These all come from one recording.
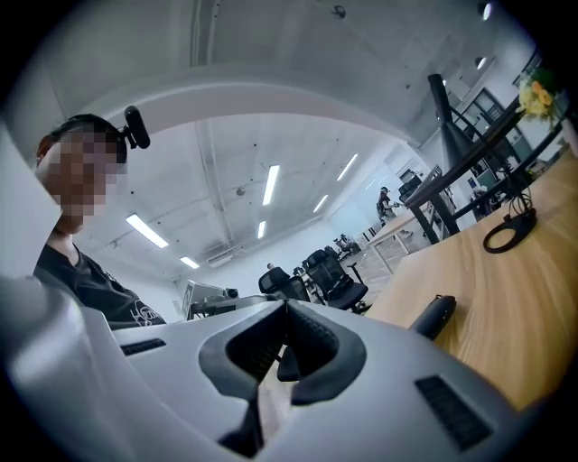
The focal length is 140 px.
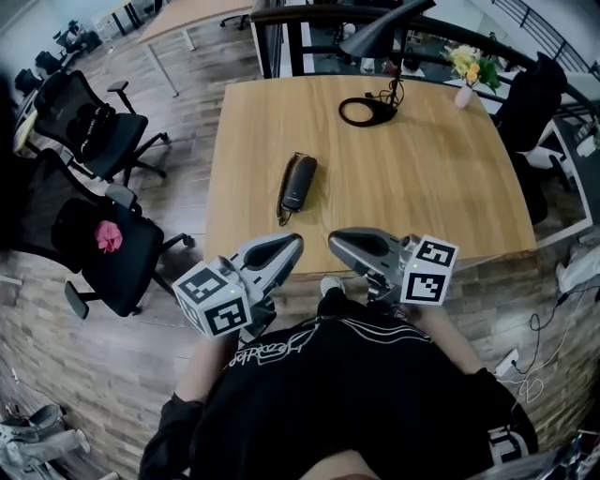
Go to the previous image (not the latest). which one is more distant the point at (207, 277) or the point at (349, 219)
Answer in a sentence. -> It's the point at (349, 219).
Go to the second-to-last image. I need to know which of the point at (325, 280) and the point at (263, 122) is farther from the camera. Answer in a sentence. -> The farther one is the point at (263, 122).
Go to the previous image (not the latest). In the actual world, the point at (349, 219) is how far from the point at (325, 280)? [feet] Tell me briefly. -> About 15.2 ft, straight-line.
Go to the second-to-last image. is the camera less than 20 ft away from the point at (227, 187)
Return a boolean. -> true
